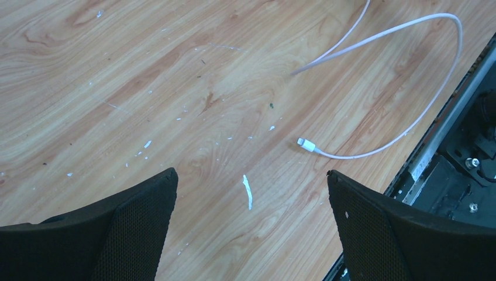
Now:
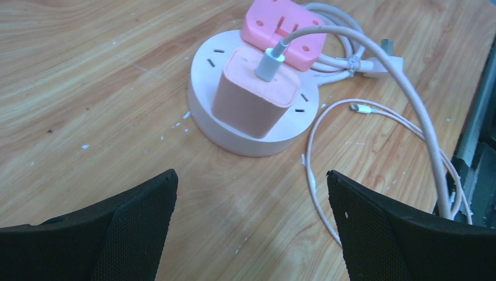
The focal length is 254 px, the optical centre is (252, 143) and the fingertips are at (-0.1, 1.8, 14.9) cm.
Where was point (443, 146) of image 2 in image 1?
[392, 161]
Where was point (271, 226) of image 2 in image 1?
[209, 235]
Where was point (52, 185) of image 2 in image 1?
[48, 204]
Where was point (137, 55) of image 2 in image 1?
[108, 93]
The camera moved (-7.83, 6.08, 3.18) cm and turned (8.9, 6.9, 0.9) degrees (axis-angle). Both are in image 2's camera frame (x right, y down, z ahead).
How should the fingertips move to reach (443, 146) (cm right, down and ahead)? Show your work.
Match in image 1: (392, 161)
Lens distortion: small
Without the rotation = (392, 161) rotated by (-8.9, -6.9, -0.9) degrees = (357, 197)
Disparity in x = 357 - 443 = -86 px
Pixels from centre = 357 - 252 = 105 px
Depth = (focal length × move right - pixels from centre × move ahead) / disparity = (254 × (-7.83) - 105 × 3.18) / (-86) = (-1988.82 - 333.9) / (-86) = -2322.72 / (-86) = 27.0 cm
Right of the camera ≈ 20.7 cm
Down from the camera ≈ 0.3 cm
From the fingertips = (right, down, depth) - fingertips = (20.7, 0.3, 27.0) - (-0.1, 1.8, 14.9) = (20.8, -1.5, 12.1) cm
Between the fingers? no
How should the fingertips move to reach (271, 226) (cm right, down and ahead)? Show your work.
Match in image 1: (209, 235)
Lens distortion: small
Without the rotation = (209, 235) rotated by (-8.9, -6.9, -0.9) degrees = (174, 287)
Disparity in x = 174 - 271 = -97 px
Pixels from centre = 174 - 252 = -78 px
Depth = (focal length × move right - pixels from centre × move ahead) / disparity = (254 × (-7.83) - (-78) × 3.18) / (-97) = (-1988.82 - (-248.04)) / (-97) = -1740.78 / (-97) = 17.9 cm
Right of the camera = (x - centre x) × depth / focal length = (271 - 252) × 17.9 / 254 = 1.3 cm
Down from the camera = (y - centre y) × depth / focal length = (226 - 143) × 17.9 / 254 = 5.8 cm
From the fingertips = (right, down, depth) - fingertips = (1.3, 5.8, 17.9) - (-0.1, 1.8, 14.9) = (1.4, 4.0, 3.0) cm
Between the fingers? no
